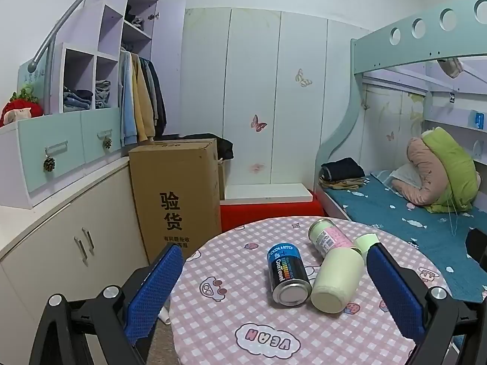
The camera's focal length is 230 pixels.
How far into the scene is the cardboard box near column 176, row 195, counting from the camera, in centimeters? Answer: Roughly 114 cm.
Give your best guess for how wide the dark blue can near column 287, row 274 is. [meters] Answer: Looks like 0.06 m.
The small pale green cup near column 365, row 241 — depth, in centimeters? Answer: The small pale green cup near column 365, row 241 sits about 47 cm away.
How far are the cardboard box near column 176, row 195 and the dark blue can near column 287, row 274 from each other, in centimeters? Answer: 94 cm
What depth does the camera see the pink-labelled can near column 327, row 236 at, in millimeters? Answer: About 472 mm from the camera.
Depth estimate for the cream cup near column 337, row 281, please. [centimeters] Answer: 33 cm from the camera.
